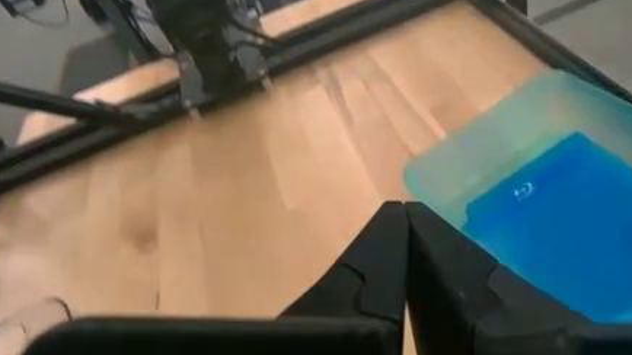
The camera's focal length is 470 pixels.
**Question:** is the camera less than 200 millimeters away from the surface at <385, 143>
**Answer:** Nope

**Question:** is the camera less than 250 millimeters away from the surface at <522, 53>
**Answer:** Nope

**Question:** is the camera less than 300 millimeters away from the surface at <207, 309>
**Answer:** Nope

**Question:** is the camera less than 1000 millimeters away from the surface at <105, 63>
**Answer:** Nope

